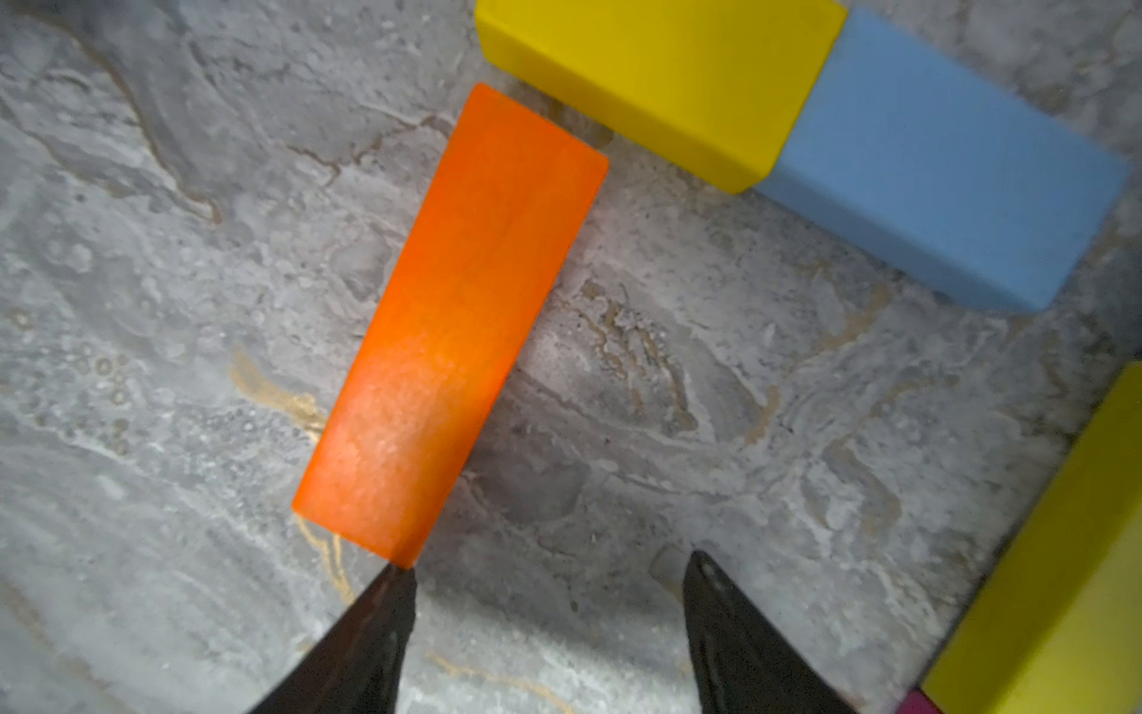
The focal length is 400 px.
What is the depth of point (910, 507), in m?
0.099
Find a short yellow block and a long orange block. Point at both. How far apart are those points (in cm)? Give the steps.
Short yellow block: at (655, 80), depth ≈ 7.2 cm
Long orange block: at (451, 321), depth ≈ 7.8 cm
Gap across the image ≈ 5.5 cm
Depth gap = 7.8 − 7.2 = 0.6 cm
Straight-line distance = √(gap across the image² + depth gap²) = √(5.5² + 0.6²) = 5.5 cm
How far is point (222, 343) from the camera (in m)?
0.093
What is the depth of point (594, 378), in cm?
9.4
